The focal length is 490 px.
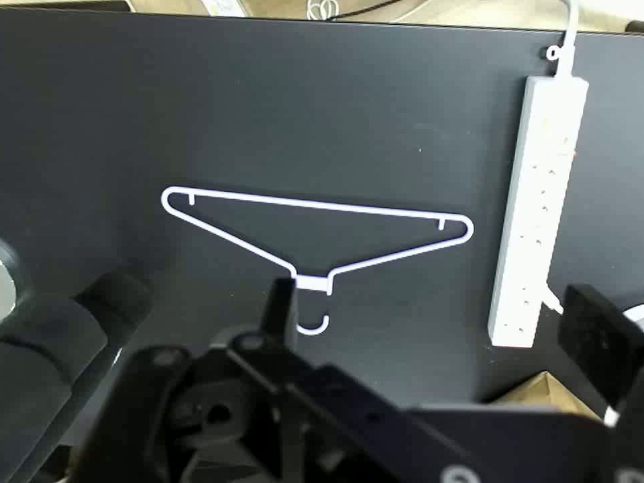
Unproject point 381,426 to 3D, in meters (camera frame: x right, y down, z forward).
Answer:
(0.010, 0.031, 0.082)

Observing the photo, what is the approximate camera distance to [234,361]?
0.111 meters

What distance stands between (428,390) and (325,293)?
0.220m

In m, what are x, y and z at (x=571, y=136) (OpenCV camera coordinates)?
(0.255, -0.107, 0.494)

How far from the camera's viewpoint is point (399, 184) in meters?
0.579

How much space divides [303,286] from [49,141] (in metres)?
0.360

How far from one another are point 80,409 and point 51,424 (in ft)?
0.152

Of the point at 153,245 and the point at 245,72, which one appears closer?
the point at 245,72

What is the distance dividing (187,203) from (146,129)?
0.100m

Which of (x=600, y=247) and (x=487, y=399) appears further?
(x=487, y=399)

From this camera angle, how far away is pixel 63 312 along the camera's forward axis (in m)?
0.465

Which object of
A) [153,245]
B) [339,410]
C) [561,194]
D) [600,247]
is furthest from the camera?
[153,245]

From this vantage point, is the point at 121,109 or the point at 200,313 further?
the point at 200,313

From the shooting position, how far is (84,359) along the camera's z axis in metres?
0.476

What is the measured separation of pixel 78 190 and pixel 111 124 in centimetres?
10.5

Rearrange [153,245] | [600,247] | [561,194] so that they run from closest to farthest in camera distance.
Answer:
[561,194]
[600,247]
[153,245]

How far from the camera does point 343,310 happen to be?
673 mm

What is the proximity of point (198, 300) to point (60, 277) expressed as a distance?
200 millimetres

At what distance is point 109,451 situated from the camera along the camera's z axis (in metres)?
0.083

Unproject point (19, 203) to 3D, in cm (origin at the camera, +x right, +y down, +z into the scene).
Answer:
(-39.6, -5.0, 66.0)

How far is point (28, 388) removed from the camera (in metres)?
0.413

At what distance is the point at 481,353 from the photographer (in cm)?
67.7

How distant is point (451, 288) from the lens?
63.4 centimetres
